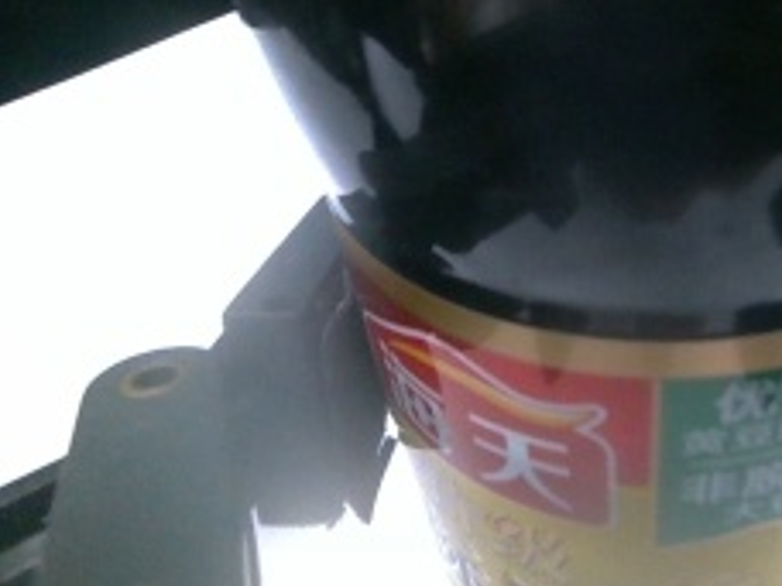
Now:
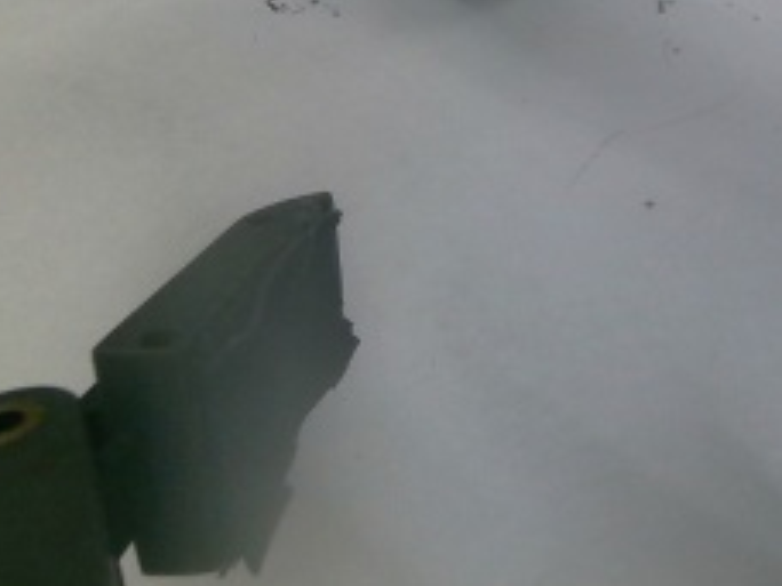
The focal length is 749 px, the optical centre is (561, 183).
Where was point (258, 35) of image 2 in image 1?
out of view
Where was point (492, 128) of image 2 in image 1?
out of view
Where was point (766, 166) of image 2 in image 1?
out of view
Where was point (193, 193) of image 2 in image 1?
out of view
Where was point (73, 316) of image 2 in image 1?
out of view
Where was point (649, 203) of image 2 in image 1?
out of view
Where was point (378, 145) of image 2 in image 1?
out of view
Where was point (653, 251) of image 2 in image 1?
out of view
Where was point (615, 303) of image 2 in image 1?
out of view
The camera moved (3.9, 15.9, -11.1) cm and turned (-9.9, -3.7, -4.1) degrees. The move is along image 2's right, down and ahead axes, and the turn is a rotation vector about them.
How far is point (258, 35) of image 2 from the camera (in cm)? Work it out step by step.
Same point in image 1: out of view, so can't triangulate
Depth ≈ 24.1 cm
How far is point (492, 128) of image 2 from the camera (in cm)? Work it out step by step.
Same point in image 1: out of view, so can't triangulate
Depth ≈ 20.2 cm
